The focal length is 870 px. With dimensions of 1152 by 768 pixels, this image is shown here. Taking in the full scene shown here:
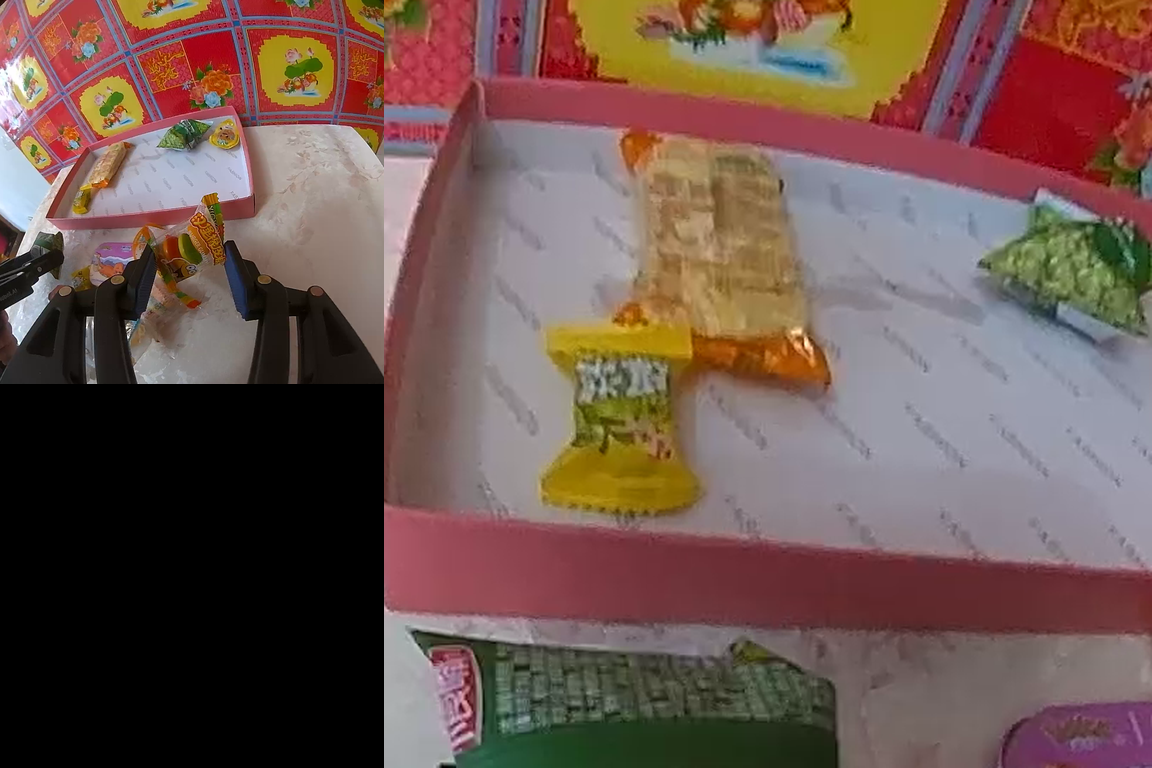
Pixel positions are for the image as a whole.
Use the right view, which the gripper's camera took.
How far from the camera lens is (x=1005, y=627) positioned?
18.2 centimetres

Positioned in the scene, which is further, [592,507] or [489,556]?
[592,507]

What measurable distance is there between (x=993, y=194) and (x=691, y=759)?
26.3cm

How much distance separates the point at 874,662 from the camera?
0.564 feet

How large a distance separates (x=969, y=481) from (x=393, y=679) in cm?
14.6

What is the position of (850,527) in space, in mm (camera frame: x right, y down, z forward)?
(19, 32, 196)

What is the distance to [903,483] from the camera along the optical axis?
0.693 ft

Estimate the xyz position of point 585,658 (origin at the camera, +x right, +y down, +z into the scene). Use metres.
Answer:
(-0.024, 0.036, 0.107)

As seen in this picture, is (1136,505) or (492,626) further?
(1136,505)

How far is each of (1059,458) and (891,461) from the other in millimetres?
56

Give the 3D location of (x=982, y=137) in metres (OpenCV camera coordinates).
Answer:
(0.078, -0.091, 0.299)

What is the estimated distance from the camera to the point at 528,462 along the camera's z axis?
0.603 ft

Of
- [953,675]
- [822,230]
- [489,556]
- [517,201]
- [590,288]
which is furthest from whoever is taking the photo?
[822,230]

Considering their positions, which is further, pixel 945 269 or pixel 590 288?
pixel 945 269

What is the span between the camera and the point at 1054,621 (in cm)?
18.4

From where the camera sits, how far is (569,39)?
258mm

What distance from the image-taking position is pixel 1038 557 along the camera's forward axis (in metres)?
0.21

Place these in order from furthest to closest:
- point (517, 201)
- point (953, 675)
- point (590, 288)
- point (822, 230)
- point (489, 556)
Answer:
point (822, 230) → point (517, 201) → point (590, 288) → point (953, 675) → point (489, 556)

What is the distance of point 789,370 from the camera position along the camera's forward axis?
209 mm

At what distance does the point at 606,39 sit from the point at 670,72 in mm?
23

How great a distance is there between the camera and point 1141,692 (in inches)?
7.28

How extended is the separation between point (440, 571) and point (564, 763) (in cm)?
6.2

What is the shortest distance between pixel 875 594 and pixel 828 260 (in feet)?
0.44
